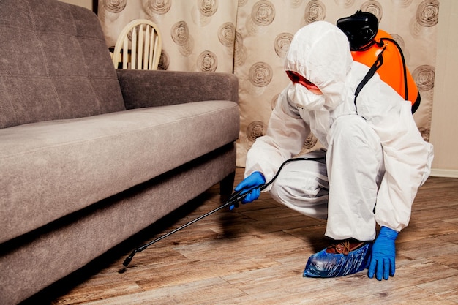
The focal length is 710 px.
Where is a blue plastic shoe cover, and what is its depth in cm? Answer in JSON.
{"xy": [338, 262], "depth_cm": 256.6}
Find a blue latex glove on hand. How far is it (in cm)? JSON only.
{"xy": [383, 254], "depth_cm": 259.7}
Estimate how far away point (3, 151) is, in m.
1.950
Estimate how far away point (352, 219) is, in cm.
256.1
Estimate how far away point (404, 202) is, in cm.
258.4
